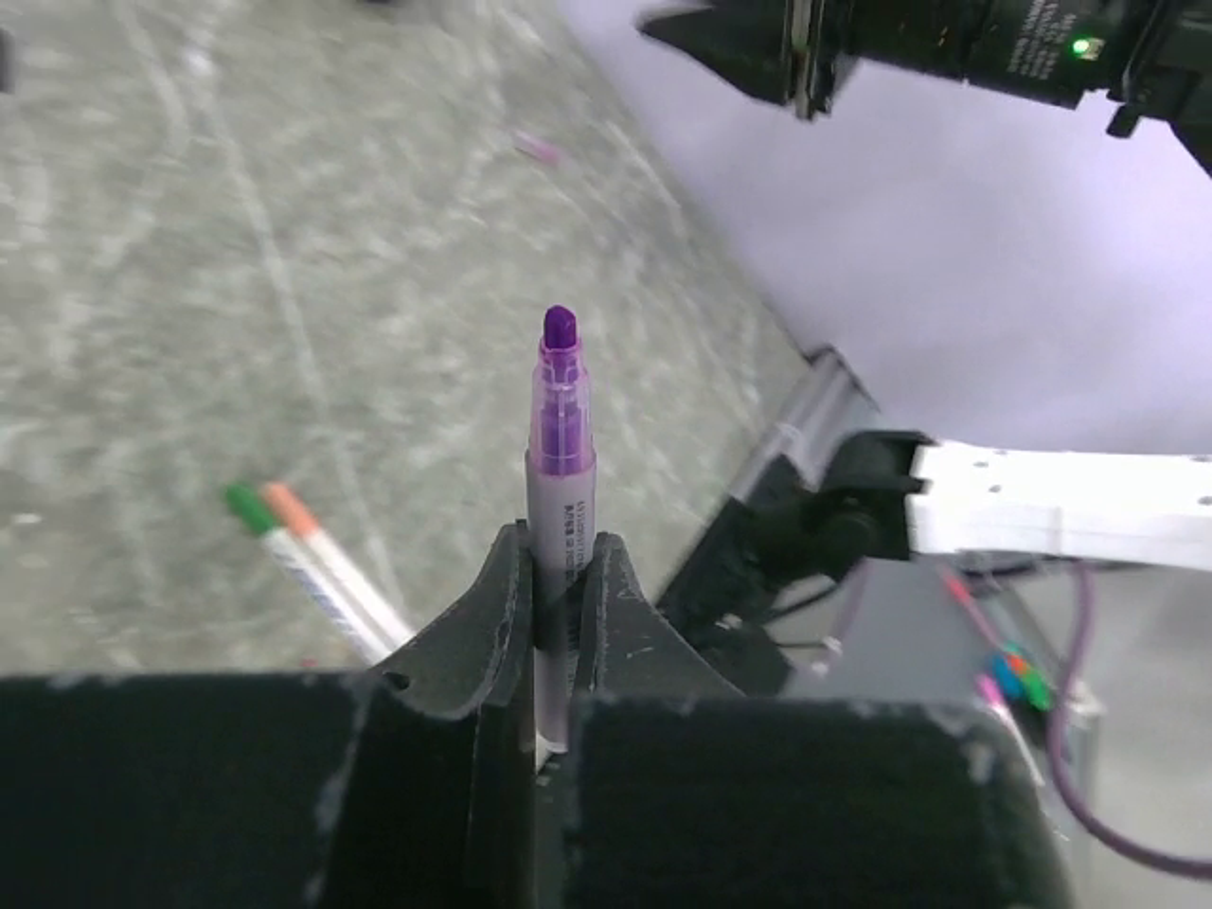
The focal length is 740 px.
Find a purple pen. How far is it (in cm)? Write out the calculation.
Position in the image: (561, 463)
Opposite edges: (531, 529), (593, 529)
Size in the image = 593 - 531 = 62 px
True size: about 1.0 cm
Depth = focal length * true size / size in the image = 740 * 1.0 / 62 = 11.9 cm
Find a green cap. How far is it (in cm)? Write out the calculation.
Position in the image: (241, 497)
Opposite edges: (228, 487), (271, 530)
Size in the image = sqrt((271 - 228)^2 + (530 - 487)^2) = 61 px
True size: about 2.9 cm
Depth = focal length * true size / size in the image = 740 * 2.9 / 61 = 35.2 cm
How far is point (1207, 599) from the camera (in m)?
0.83
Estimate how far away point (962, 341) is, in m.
0.71
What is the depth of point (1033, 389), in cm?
70.2
